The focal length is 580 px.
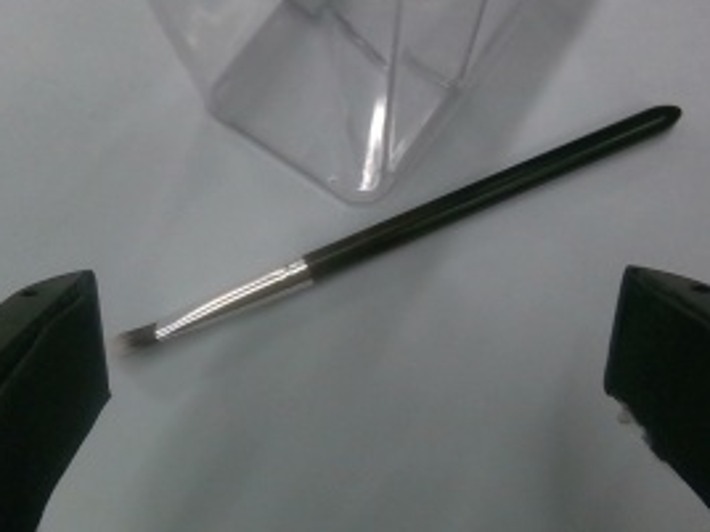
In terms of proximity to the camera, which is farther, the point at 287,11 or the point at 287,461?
the point at 287,11

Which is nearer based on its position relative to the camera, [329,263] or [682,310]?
[682,310]

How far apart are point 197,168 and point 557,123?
98mm

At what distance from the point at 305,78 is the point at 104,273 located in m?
0.078

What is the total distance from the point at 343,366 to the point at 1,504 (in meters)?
0.090

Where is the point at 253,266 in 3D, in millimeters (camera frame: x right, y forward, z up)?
(-27, 149, 0)

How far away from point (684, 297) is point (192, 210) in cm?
11.4

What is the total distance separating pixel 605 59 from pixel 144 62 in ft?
0.425

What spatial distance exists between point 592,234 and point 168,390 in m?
0.114

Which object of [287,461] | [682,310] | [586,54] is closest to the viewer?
[682,310]

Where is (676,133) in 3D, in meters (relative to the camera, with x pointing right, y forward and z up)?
(0.083, 0.157, 0.035)

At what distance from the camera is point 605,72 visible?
0.161 metres

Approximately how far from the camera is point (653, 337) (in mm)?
90

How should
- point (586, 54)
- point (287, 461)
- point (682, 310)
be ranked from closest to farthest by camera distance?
point (682, 310) < point (287, 461) < point (586, 54)

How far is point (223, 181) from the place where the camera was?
0.506ft

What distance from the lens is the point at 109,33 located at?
165 millimetres

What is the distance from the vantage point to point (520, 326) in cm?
14.5

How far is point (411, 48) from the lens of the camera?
16.2 centimetres

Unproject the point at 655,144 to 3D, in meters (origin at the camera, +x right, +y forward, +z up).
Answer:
(0.078, 0.156, 0.032)

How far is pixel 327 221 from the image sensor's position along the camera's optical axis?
15.2cm

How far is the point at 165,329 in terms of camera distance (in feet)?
0.477

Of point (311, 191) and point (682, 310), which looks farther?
point (311, 191)

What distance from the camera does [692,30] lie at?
0.537 feet
